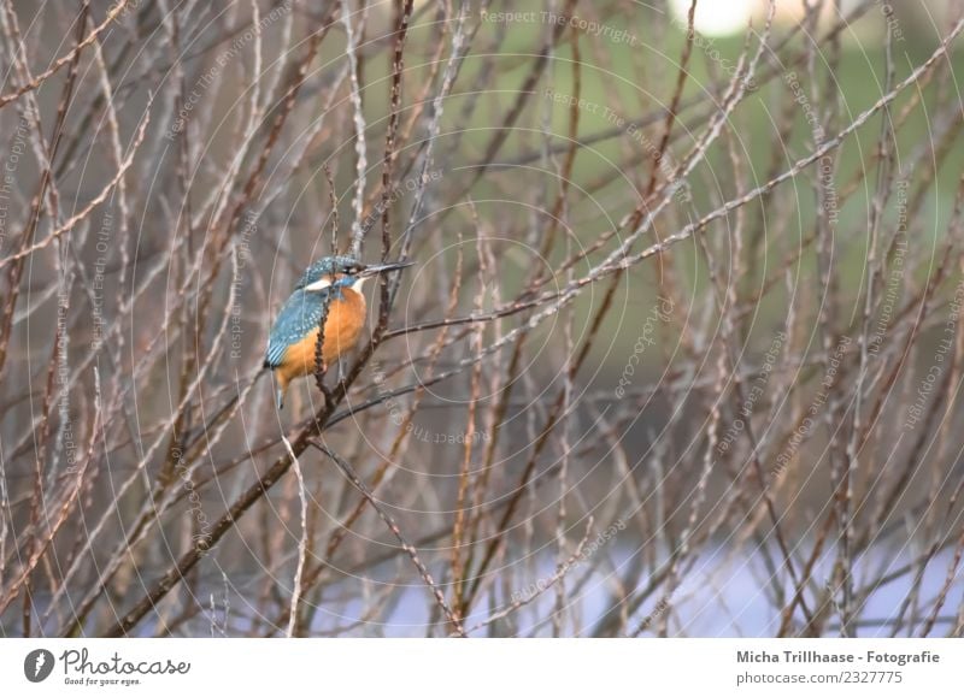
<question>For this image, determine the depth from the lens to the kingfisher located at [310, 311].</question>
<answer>127.4 cm</answer>
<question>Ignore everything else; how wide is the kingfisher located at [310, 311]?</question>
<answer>5.9 cm</answer>
